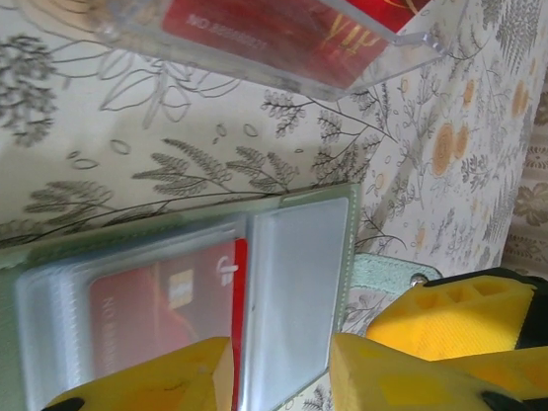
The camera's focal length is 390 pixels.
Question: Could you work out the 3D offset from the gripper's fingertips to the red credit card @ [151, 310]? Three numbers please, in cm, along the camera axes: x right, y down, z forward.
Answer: (-3.5, -0.8, 1.0)

